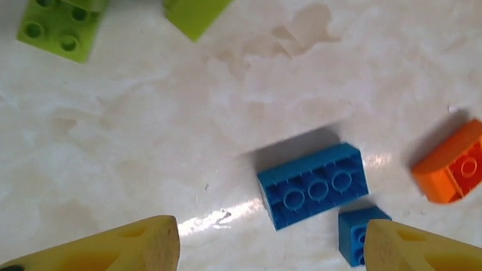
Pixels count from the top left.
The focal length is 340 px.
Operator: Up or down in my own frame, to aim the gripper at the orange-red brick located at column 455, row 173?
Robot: Down.
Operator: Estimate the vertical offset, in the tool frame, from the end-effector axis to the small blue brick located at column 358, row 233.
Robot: Down by 100 mm.
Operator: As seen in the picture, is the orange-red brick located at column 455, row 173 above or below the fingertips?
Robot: Above.
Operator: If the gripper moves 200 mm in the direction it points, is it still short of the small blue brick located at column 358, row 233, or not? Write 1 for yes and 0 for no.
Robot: 0
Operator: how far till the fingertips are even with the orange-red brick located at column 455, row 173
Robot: 124 mm.
